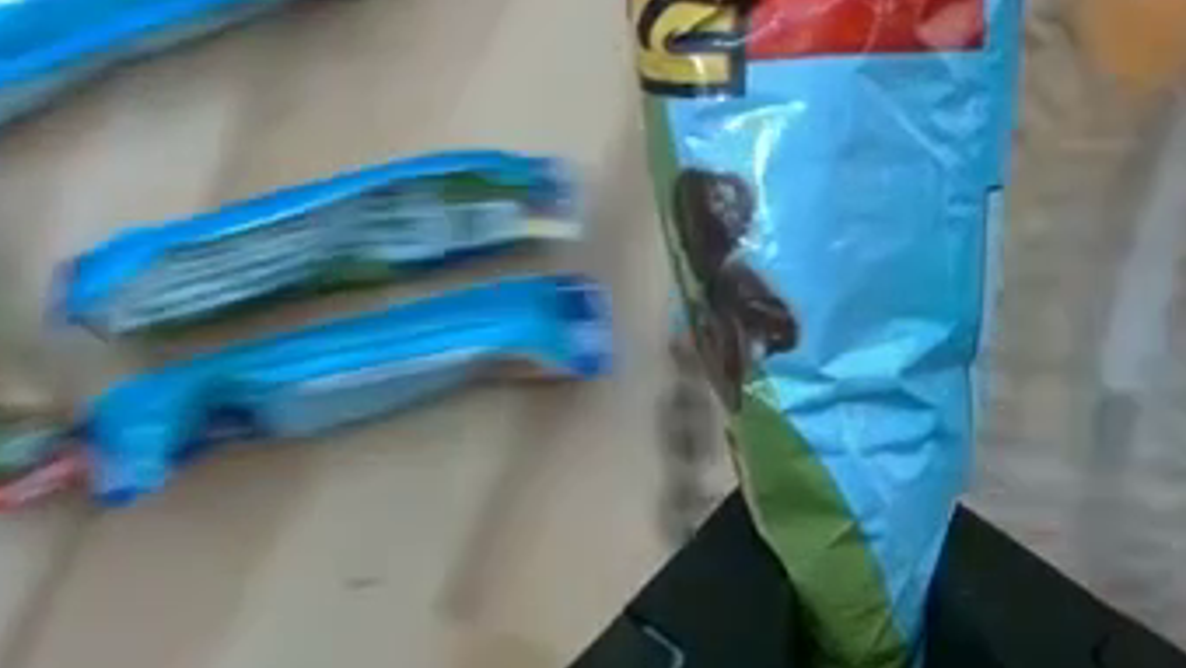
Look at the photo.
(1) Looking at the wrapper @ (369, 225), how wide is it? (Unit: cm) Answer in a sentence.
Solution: The real width of the wrapper @ (369, 225) is roughly 2.8 cm.
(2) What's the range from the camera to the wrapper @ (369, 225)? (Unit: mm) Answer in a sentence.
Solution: From the viewpoint of this photo, the wrapper @ (369, 225) is 287 mm away.
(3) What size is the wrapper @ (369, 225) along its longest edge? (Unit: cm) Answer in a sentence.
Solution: In real life, the wrapper @ (369, 225) is about 12.8 cm long.
